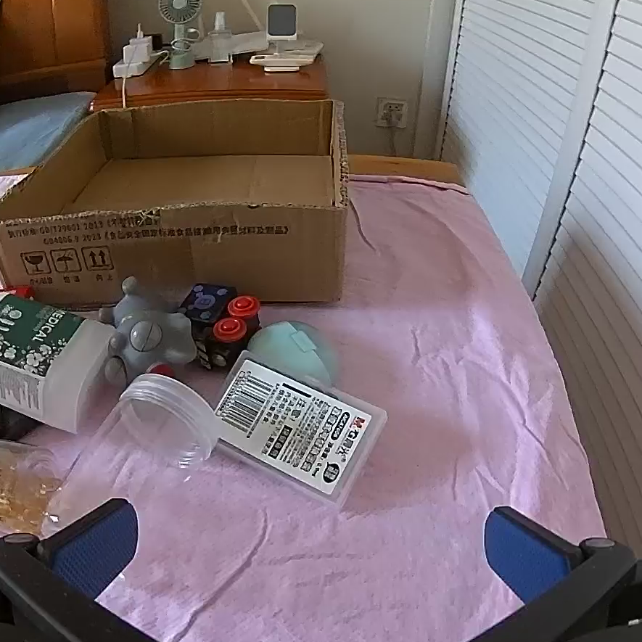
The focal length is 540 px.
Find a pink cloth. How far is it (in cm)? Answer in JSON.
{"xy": [437, 331], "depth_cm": 35.1}
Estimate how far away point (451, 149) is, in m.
1.241
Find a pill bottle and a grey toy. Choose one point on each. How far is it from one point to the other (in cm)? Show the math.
Pill bottle: at (2, 485), depth: about 21.7 cm
Grey toy: at (147, 338), depth: about 27.4 cm
Difference across the image: about 9.0 cm
Depth difference = 27.4 - 21.7 = 5.7 cm
Total distance = sqrt(difference across the image^2 + depth difference^2) = sqrt(9.0^2 + 5.7^2) = 10.7 cm
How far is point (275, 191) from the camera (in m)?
0.453
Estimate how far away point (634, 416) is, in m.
0.500
